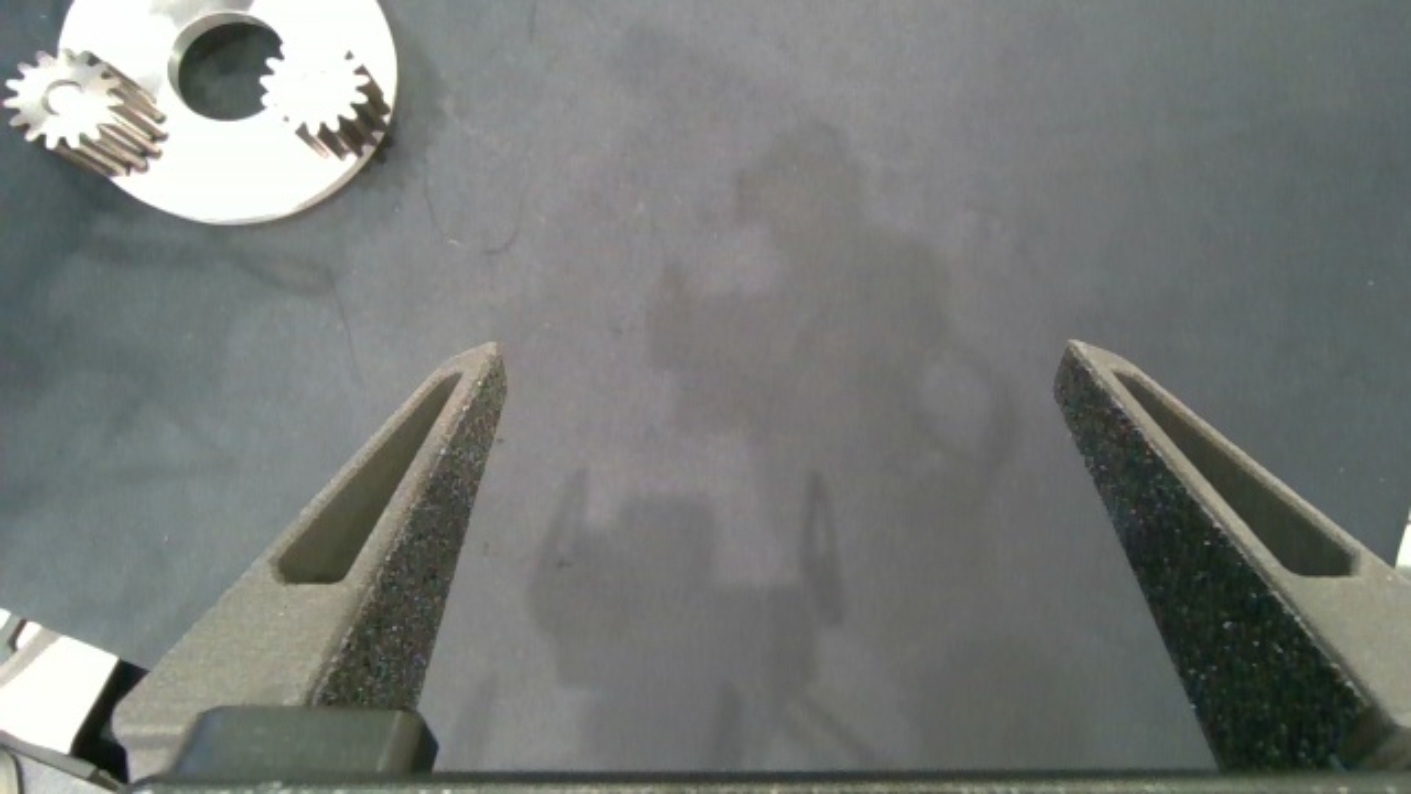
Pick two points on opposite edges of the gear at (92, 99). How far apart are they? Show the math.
Physical span: about 4.0 cm
Endpoints: (64, 157), (109, 66)
Apparent span = sqrt((109 - 64)^2 + (157 - 66)^2) = 102 px
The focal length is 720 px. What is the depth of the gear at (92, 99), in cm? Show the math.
Distance = focal length * physical span / apparent span = 720 * 4.0 / 102 = 28.2 cm
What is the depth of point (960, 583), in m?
0.321
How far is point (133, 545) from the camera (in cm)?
29.3
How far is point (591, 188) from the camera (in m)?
0.327
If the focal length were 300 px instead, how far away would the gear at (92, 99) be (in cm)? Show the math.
Distance = focal length * physical span / apparent span = 300 * 4.0 / 102 = 11.8 cm
